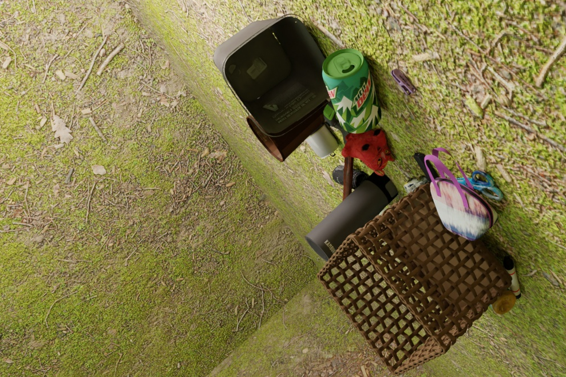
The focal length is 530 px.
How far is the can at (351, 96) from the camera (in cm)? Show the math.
Opposite edges: (339, 50), (363, 132)
Physical size across the line of sight ≈ 15.6 cm
Apparent size = sqrt((363 - 339)^2 + (132 - 50)^2) = 85 px
Depth = focal length * physical size / apparent size = 530 * 15.6 / 85 = 97.3 cm
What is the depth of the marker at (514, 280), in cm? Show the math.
Opposite edges: (506, 255), (518, 298)
Physical size across the line of sight ≈ 8.9 cm
Apparent size = sqrt((518 - 506)^2 + (298 - 255)^2) = 45 px
Depth = focal length * physical size / apparent size = 530 * 8.9 / 45 = 104.8 cm
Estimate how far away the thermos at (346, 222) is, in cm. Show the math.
Opposite edges: (314, 251), (390, 179)
Physical size across the line of sight ≈ 25.0 cm
Apparent size = sqrt((390 - 314)^2 + (251 - 179)^2) = 105 px
Depth = focal length * physical size / apparent size = 530 * 25.0 / 105 = 126.2 cm
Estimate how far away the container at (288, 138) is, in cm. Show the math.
Opposite edges: (246, 118), (327, 102)
Physical size across the line of sight ≈ 19.3 cm
Apparent size = sqrt((327 - 246)^2 + (118 - 102)^2) = 83 px
Depth = focal length * physical size / apparent size = 530 * 19.3 / 83 = 123.2 cm
